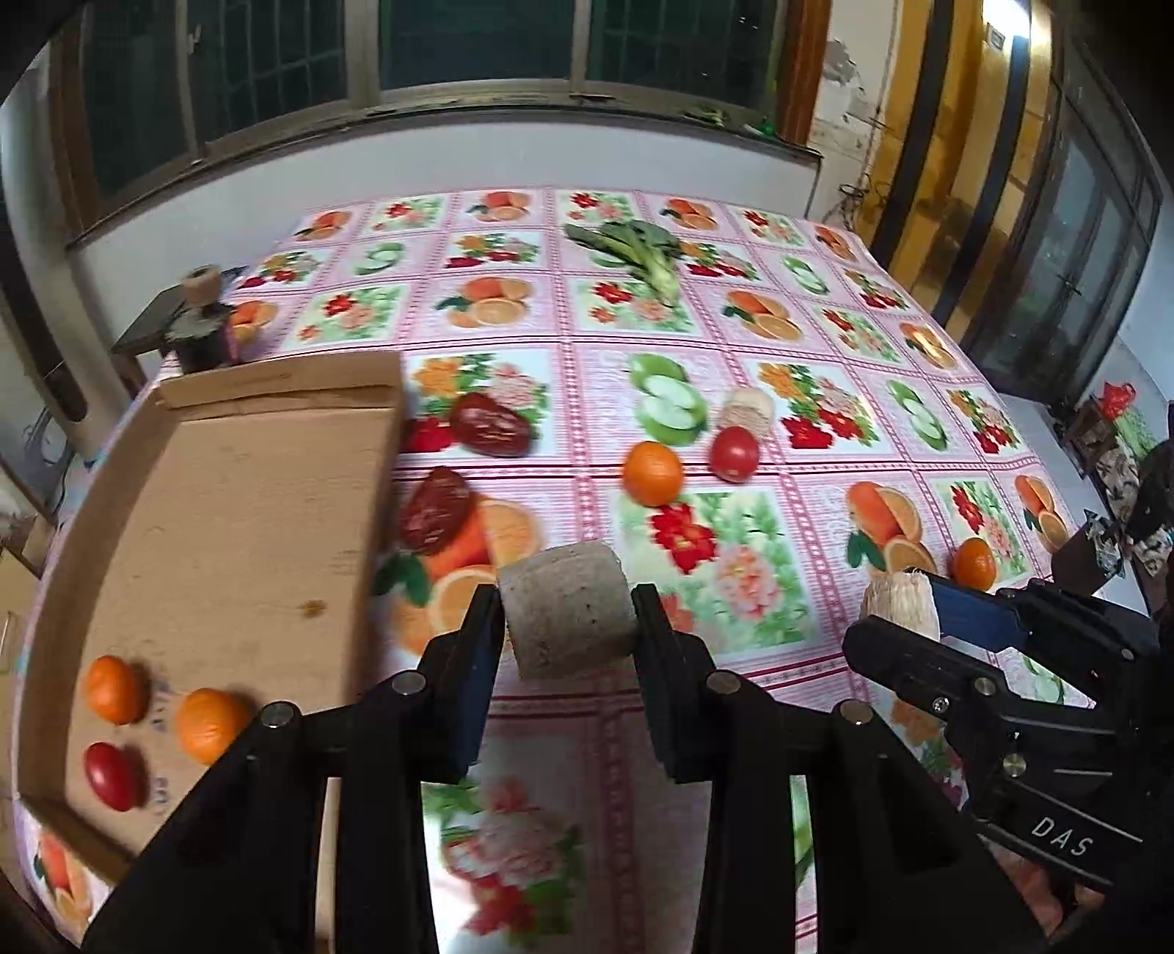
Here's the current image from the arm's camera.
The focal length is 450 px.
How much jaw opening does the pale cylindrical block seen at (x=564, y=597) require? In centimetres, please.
The pale cylindrical block seen at (x=564, y=597): about 3.0 cm.
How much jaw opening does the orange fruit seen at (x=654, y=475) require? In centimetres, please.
The orange fruit seen at (x=654, y=475): about 3.0 cm.
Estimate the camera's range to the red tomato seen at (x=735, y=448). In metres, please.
It's 0.229 m away.
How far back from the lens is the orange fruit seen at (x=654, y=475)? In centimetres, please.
I'd estimate 21.3 cm.
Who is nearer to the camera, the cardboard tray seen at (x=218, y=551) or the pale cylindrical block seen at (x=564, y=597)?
The pale cylindrical block is nearer.
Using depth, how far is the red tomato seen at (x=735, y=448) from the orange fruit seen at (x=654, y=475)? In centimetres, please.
It's about 5.3 cm.
